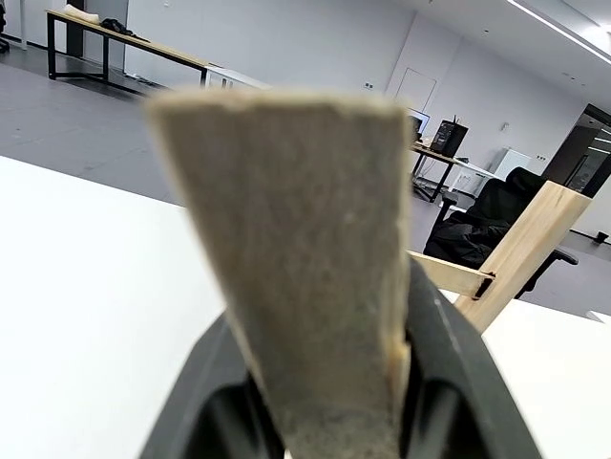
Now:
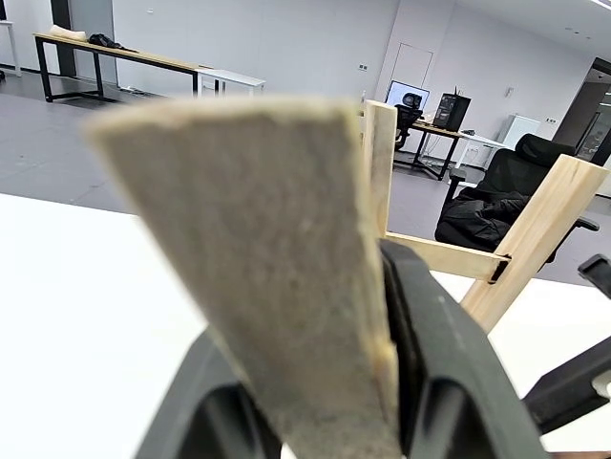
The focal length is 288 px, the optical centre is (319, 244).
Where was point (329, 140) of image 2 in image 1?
moved
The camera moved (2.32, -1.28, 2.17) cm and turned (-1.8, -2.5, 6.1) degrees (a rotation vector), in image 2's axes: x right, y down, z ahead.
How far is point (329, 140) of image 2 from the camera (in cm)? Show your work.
Same point in image 1: it moved, so can't triangulate
Estimated depth ≈ 4.0 cm
